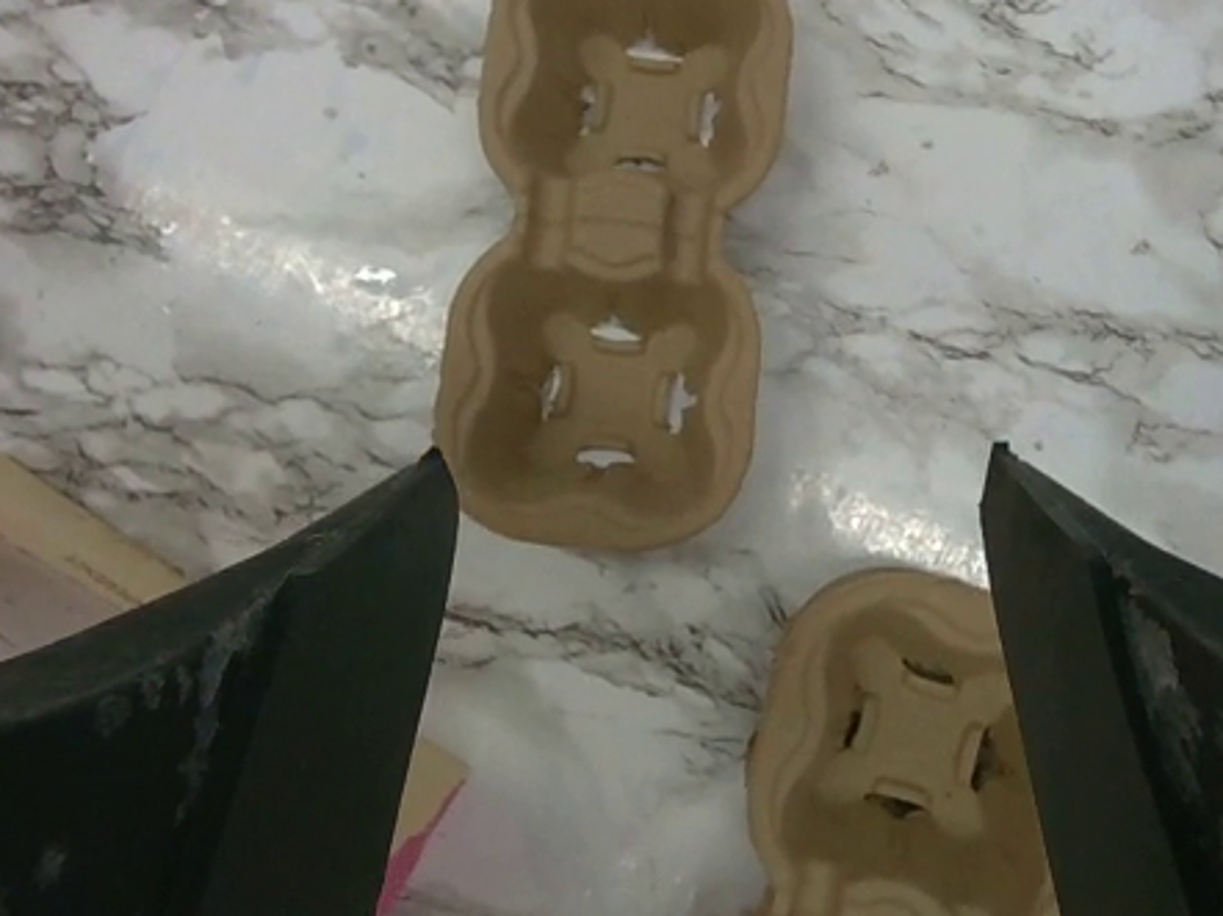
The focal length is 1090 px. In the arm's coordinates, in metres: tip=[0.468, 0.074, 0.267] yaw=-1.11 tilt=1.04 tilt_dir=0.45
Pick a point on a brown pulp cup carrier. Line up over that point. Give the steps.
Brown pulp cup carrier: pixel (601, 333)
Spot straight below the gripper: (734, 517)
Gap right in the image ≈ -0.048 m
Gap up in the image ≈ 0.067 m
Image right, in the arm's axes = (cos(yaw), sin(yaw)) = (cos(-1.11), sin(-1.11)) = (0.445, -0.896)
Image up, in the arm's axes = (-sin(yaw), cos(yaw)) = (0.896, 0.445)
Move = gap right × image right + gap up × image up = -0.048 × (0.445, -0.896) + 0.067 × (0.896, 0.445) = (0.039, 0.073) m
Goal = tip + move = (0.468, 0.074) + (0.039, 0.073) = (0.507, 0.147) m
Length of the move = √(0.039² + 0.073²) = 0.083 m
Lined up already (within 0.02 m)? 0.083 ≥ 0.02, so no
